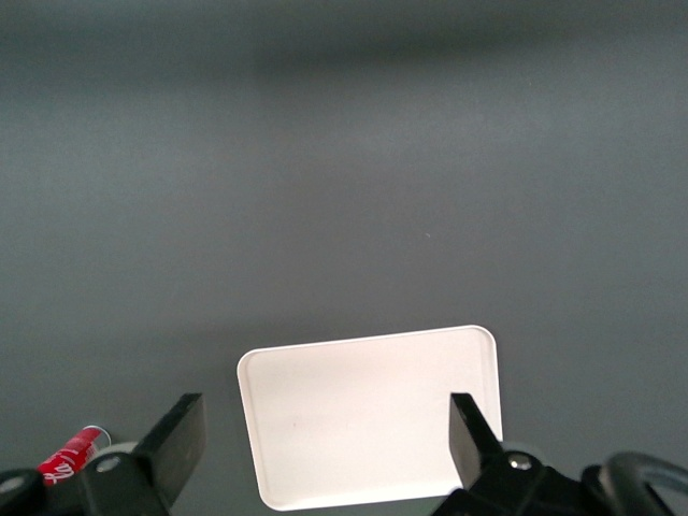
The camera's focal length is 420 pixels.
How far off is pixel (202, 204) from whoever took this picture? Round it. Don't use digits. Fifty-nine centimetres
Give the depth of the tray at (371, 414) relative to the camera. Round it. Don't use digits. Sixty-three centimetres
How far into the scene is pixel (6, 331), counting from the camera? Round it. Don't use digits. Sixty-two centimetres
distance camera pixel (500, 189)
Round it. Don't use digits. Fifty-eight centimetres
